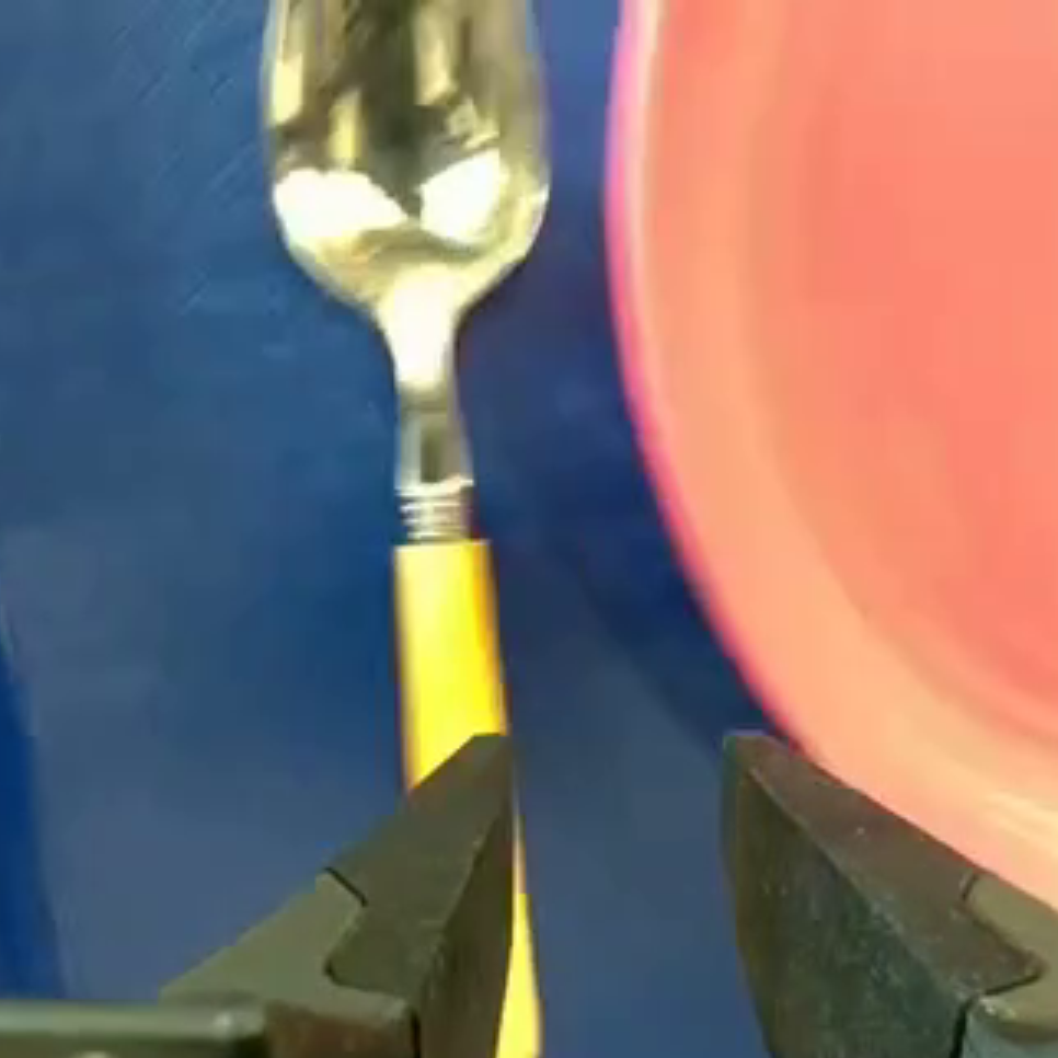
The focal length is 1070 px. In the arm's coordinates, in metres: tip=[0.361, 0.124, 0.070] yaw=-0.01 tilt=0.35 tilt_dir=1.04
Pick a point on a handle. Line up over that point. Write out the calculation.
Handle: pixel (441, 570)
Spot straight below the gripper: (514, 689)
Offset right in the picture ≈ -0.013 m
Offset up in the picture ≈ 0.021 m
Picture right, in the arm's axes = (cos(yaw), sin(yaw)) = (cos(-0.01), sin(-0.01)) = (1.000, -0.010)
Picture up, in the arm's axes = (-sin(yaw), cos(yaw)) = (0.010, 1.000)
Move = offset right × picture right + offset up × picture up = -0.013 × (1.000, -0.010) + 0.021 × (0.010, 1.000) = (-0.013, 0.021) m
New position = tip + move = (0.361, 0.124) + (-0.013, 0.021) = (0.348, 0.145) m
Length of the move = √((-0.013)² + 0.021²) = 0.025 m
Lined up to begin with (within 0.02 m)? 0.025 ≥ 0.02, so no
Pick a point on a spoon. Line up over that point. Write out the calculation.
Spoon: pixel (405, 110)
Spot straight below the gripper: (514, 689)
Offset right in the picture ≈ -0.020 m
Offset up in the picture ≈ 0.090 m
Picture right, in the arm's axes = (cos(yaw), sin(yaw)) = (cos(-0.01), sin(-0.01)) = (1.000, -0.010)
Picture up, in the arm's axes = (-sin(yaw), cos(yaw)) = (0.010, 1.000)
Move = offset right × picture right + offset up × picture up = -0.020 × (1.000, -0.010) + 0.090 × (0.010, 1.000) = (-0.019, 0.090) m
New position = tip + move = (0.361, 0.124) + (-0.019, 0.090) = (0.342, 0.214) m
Length of the move = √((-0.019)² + 0.090²) = 0.092 m
Lined up to begin with (within 0.02 m)? 0.092 ≥ 0.02, so no
